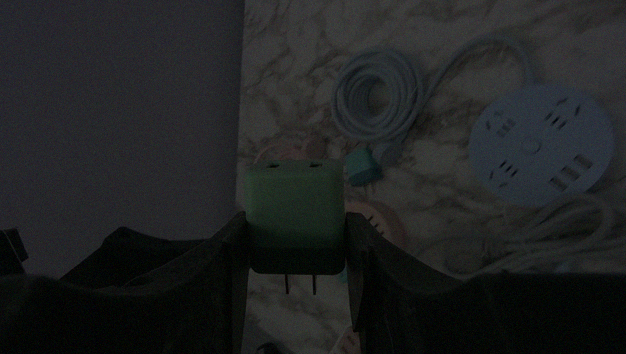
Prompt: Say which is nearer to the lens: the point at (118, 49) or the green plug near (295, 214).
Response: Looks like the green plug near (295, 214).

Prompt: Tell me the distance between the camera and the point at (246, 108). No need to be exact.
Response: Estimated at 27 inches.

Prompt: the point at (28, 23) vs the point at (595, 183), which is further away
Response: The more distant is the point at (28, 23).

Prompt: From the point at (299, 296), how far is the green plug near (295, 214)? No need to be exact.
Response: Estimated: 18 inches.

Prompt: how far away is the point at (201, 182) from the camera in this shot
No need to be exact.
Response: I'd estimate 27 inches.

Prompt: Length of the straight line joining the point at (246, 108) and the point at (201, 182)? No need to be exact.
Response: Looks like 7 inches.

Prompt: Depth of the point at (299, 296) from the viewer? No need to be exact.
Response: 22 inches, roughly.

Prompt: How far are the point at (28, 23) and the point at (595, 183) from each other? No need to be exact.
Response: 29 inches

